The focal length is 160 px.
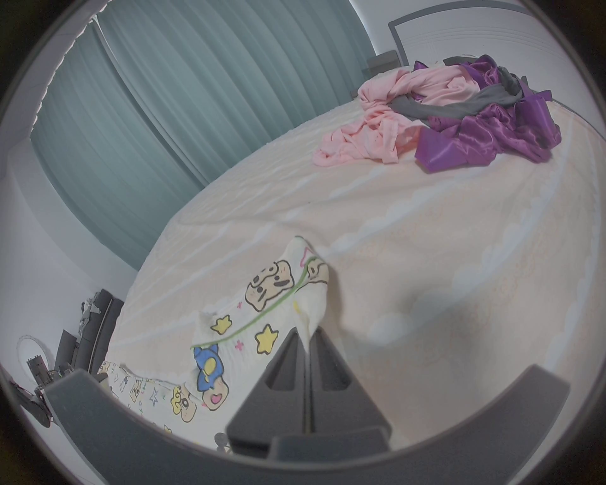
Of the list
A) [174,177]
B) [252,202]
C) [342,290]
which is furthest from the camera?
[174,177]

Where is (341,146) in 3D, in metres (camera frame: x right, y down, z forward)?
(0.063, -0.158, 0.240)

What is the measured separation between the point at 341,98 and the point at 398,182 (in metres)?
1.421

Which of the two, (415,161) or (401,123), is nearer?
(415,161)

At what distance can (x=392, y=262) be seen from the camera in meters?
0.106

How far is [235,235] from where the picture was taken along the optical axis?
245mm

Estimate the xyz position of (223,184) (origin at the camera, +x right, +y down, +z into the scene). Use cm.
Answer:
(-33.1, -24.3, 62.0)

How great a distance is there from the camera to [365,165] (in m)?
0.200

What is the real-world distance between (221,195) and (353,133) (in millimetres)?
430

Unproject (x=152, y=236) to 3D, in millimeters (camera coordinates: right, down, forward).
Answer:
(-1637, -76, 1384)

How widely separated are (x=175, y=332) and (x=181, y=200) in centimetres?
150.8

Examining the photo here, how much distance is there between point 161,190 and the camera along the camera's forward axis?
1.135m

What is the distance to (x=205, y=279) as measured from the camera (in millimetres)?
207

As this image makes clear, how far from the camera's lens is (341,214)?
0.160 meters

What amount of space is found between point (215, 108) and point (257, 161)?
0.823m

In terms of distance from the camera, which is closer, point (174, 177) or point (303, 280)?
point (303, 280)

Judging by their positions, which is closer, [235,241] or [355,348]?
[355,348]

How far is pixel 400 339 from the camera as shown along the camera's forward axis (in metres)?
0.074

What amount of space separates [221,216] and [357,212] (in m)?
0.309

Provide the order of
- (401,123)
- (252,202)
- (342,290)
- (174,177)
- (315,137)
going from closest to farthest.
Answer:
(342,290)
(401,123)
(252,202)
(315,137)
(174,177)

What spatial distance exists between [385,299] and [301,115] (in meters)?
1.384

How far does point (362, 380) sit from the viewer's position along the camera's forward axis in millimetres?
70

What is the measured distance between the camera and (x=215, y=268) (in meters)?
0.212
